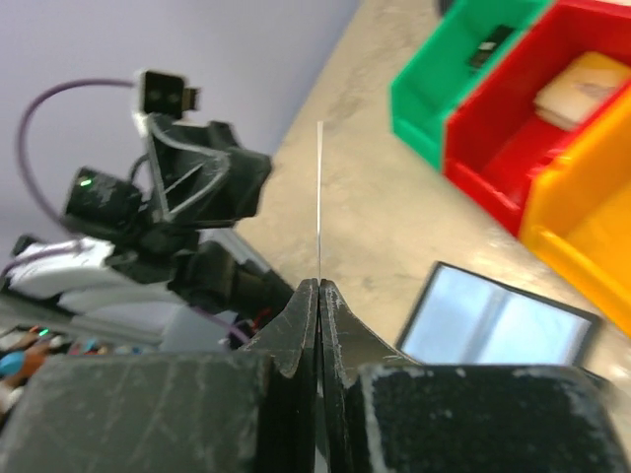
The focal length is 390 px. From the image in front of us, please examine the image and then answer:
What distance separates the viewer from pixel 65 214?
1.159ft

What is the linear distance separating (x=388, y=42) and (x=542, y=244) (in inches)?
18.64

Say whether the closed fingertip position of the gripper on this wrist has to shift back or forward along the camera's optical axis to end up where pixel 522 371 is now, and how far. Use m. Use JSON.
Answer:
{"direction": "back", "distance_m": 0.116}

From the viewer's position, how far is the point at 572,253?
0.908ft

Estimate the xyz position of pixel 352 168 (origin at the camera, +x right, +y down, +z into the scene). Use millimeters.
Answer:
(43, -111, 579)

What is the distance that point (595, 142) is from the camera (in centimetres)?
26.3

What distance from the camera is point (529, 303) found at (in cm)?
32.3

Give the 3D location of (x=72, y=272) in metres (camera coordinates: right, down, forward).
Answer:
(-0.308, 0.037, 0.471)

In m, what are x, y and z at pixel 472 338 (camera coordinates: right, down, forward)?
(0.134, 0.086, 0.347)

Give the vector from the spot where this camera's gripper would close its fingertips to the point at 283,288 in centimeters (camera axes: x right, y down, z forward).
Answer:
(-5.9, 5.1, 43.8)

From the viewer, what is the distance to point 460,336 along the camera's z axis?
355 millimetres

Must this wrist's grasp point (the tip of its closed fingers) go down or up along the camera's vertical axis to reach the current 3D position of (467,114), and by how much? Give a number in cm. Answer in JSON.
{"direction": "up", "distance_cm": 13.8}

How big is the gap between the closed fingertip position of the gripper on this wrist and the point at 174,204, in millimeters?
200

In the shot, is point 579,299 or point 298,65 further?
point 298,65

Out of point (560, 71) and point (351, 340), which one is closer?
point (351, 340)

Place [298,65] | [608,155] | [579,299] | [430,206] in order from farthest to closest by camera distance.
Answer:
[298,65], [430,206], [579,299], [608,155]

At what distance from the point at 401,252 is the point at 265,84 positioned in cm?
50.7

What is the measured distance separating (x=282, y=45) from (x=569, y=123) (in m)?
0.59

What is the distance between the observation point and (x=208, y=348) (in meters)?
0.68

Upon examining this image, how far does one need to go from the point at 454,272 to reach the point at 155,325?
677 mm

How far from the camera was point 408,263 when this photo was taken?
44.0 cm

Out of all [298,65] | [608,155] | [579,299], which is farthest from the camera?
[298,65]

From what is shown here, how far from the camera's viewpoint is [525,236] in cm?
31.1

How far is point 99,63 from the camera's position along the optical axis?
0.62 meters

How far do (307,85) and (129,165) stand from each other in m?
0.39

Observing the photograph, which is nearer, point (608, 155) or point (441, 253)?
point (608, 155)
